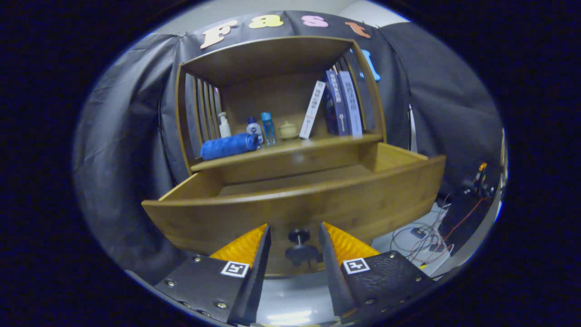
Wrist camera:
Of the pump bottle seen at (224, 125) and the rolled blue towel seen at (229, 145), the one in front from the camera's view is the rolled blue towel.
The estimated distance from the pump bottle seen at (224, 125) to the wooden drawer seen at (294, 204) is 53.3 cm.
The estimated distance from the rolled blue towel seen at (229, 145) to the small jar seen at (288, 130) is 25.4 cm.
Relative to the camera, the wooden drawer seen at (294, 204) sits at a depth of 15.5 cm.
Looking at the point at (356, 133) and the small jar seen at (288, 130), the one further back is the small jar seen at (288, 130).
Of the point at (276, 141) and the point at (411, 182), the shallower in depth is the point at (411, 182).
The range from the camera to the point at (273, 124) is 64.4 cm.
